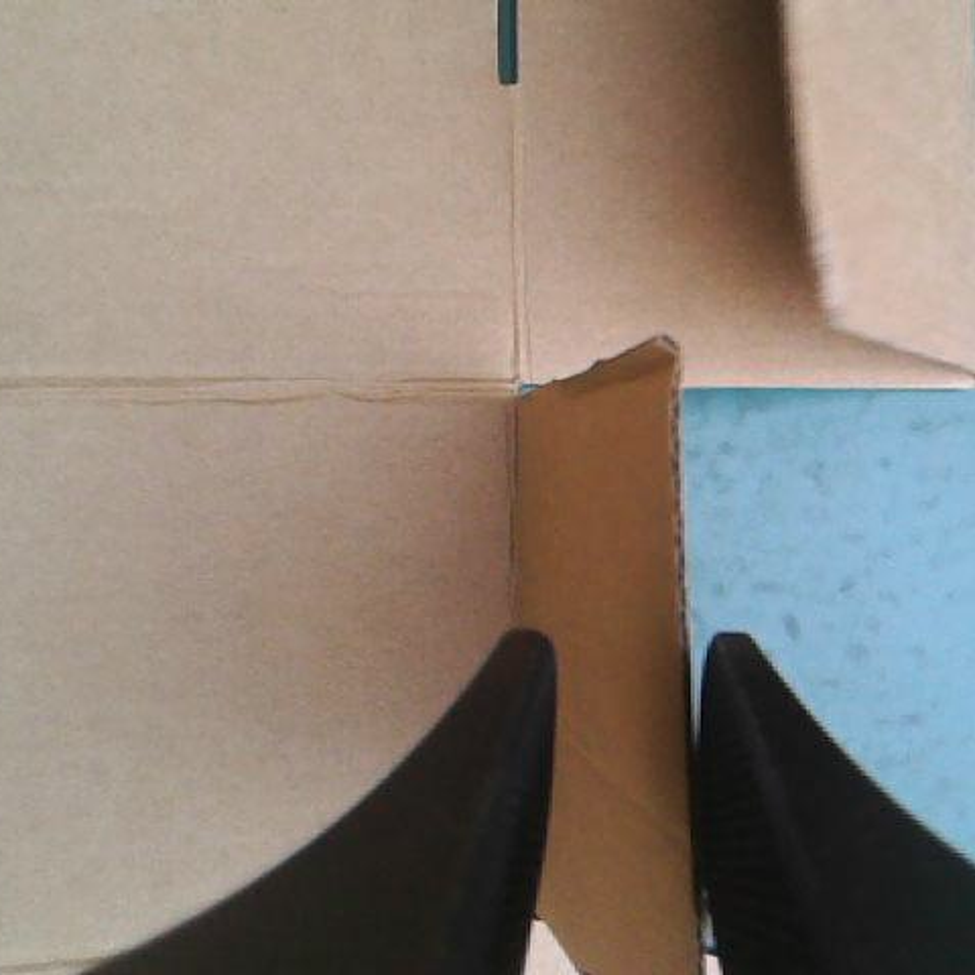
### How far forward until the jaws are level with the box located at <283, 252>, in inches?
roughly 3.2 inches

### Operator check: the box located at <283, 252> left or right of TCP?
left

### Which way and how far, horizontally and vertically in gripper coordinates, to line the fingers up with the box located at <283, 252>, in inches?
2.5 inches to the left, 1.6 inches up

